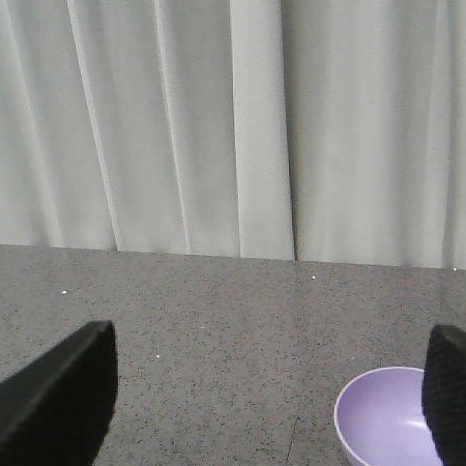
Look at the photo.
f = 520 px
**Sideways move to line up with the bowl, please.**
Right 0.107 m.

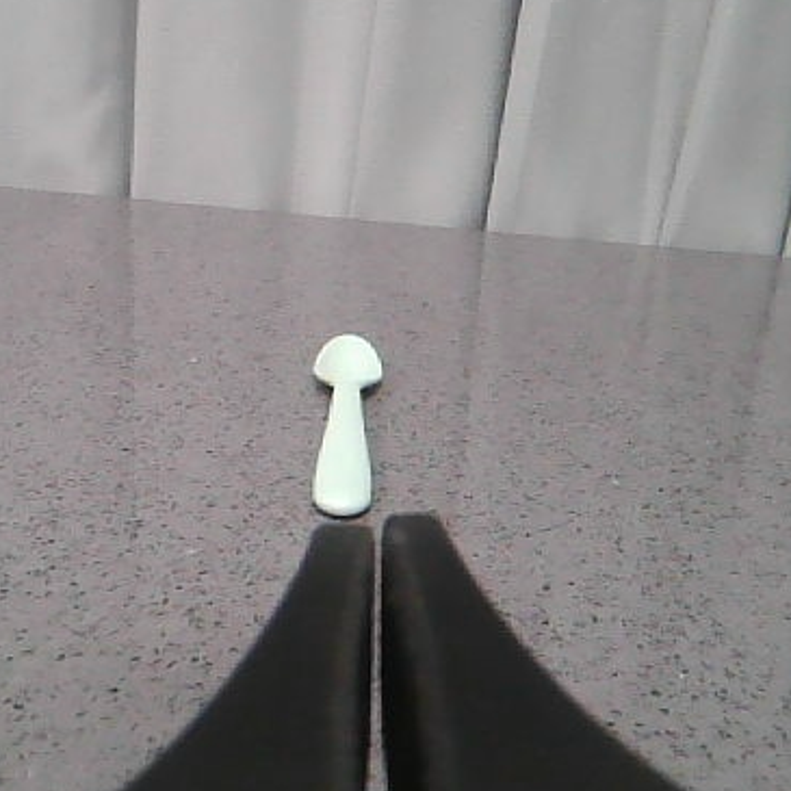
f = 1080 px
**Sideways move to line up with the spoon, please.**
Left 0.004 m.

